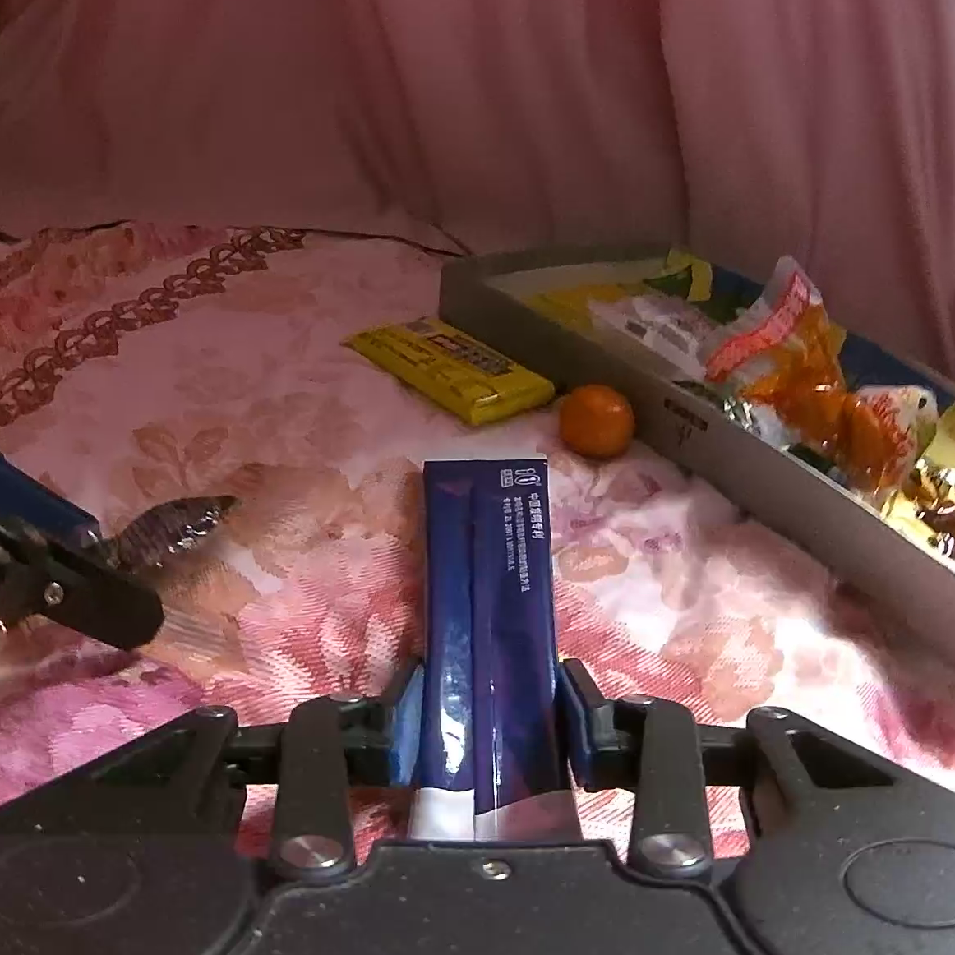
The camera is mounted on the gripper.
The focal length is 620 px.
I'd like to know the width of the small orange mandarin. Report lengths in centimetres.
3.3 centimetres
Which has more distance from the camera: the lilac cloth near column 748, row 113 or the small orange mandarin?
the lilac cloth
